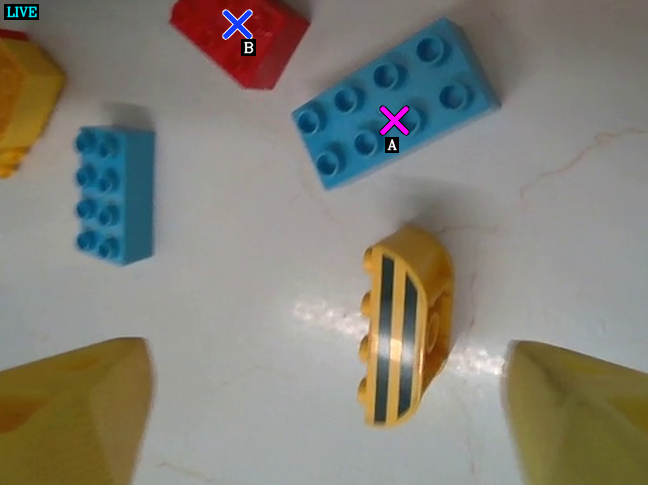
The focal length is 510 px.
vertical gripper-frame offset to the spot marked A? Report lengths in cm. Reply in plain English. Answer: 1.7 cm up in the tool frame.
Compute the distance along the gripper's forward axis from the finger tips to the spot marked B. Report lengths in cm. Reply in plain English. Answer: Estimated 12.9 cm.
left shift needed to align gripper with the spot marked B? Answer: Yes
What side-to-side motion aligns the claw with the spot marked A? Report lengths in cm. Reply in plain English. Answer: 2.0 cm to the right, approximately.
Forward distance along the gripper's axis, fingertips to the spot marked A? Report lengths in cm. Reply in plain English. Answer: 8.4 cm more.
